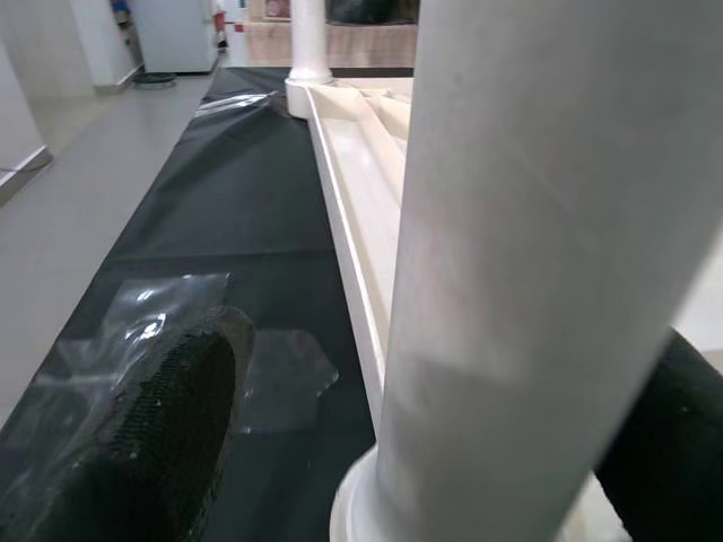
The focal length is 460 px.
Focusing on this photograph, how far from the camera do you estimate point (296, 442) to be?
219 millimetres

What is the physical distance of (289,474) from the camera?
8.06 inches

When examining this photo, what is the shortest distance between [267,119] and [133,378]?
2.114 feet

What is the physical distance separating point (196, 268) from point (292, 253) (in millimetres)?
73

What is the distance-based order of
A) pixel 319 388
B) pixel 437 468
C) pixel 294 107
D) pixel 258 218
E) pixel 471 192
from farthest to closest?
pixel 294 107
pixel 258 218
pixel 319 388
pixel 437 468
pixel 471 192

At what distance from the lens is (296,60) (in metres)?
0.610

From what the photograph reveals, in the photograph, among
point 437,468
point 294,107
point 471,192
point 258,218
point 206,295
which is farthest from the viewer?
point 294,107

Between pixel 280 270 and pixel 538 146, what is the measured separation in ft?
1.013

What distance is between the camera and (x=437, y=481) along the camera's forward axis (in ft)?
0.249

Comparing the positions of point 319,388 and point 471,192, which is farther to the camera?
point 319,388

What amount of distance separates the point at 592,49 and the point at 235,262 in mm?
338

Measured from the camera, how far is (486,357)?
0.201 feet

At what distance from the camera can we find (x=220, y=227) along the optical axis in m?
0.401

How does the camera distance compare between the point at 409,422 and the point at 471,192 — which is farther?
the point at 409,422

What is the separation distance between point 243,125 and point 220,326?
0.603 m

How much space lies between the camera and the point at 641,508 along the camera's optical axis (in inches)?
2.66

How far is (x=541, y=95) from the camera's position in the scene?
0.045 metres

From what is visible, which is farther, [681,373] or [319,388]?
[319,388]

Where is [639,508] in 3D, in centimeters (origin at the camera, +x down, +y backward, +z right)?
(3.5, -6.8, 3.9)

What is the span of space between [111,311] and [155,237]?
0.311 ft

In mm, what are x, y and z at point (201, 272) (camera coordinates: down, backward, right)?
(1, -347, -126)

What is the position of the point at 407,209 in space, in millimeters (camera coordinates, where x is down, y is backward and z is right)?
(-9, -67, 5)

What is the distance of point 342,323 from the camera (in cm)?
28.8
